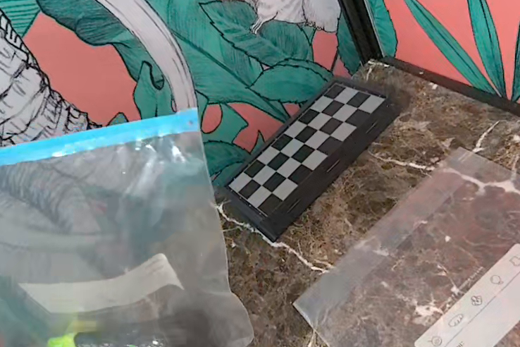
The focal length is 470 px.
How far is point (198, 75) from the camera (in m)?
0.709
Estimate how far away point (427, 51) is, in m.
0.696
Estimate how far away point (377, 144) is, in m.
0.646
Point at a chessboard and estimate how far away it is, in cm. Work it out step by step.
Location: (338, 124)
Opposite edges: (246, 218), (371, 88)
Apparent span = √((371 - 246)² + (218 - 88)²) = 180 px
Real span ≈ 24.5 cm
Distance from the camera = focal length × real span / apparent span = 470 × 24.5 / 180 = 64.0 cm
